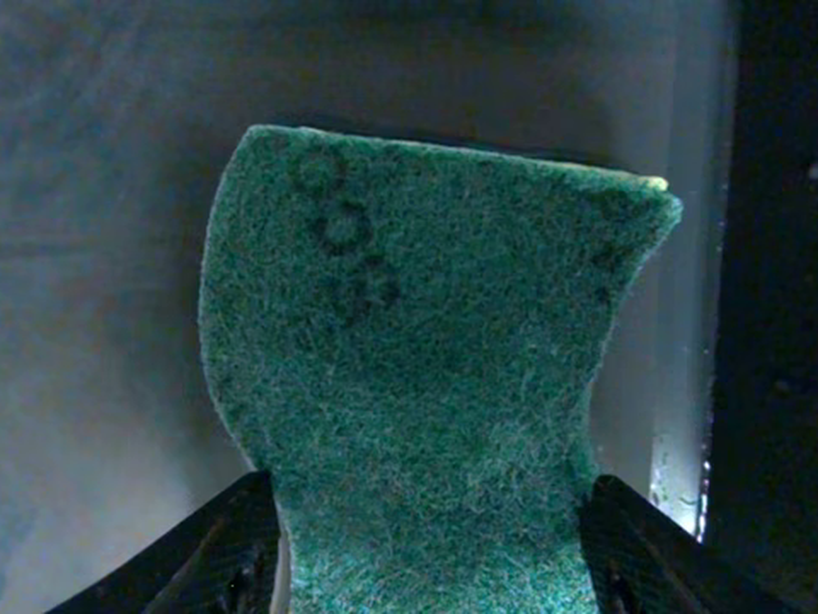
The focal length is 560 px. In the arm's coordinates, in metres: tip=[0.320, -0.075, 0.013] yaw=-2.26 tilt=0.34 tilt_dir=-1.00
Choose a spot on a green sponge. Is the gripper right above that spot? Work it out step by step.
Green sponge: at (428, 341)
Going straight down, the gripper lands at: (426, 504)
Offset right in the picture ≈ 0.001 m
Offset up in the picture ≈ 0.029 m
Picture right, in the arm's axes = (cos(yaw), sin(yaw)) = (cos(-2.26), sin(-2.26)) = (-0.636, -0.772)
Picture up, in the arm's axes = (-sin(yaw), cos(yaw)) = (0.772, -0.636)
Move = offset right × picture right + offset up × picture up = 0.001 × (-0.636, -0.772) + 0.029 × (0.772, -0.636) = (0.022, -0.019) m
Goal = tip + move = (0.320, -0.075) + (0.022, -0.019) = (0.342, -0.094) m
Distance to move = √(0.022² + (-0.019)²) = 0.029 m
Lined up (within 0.02 m)? 0.029 ≥ 0.02, so no
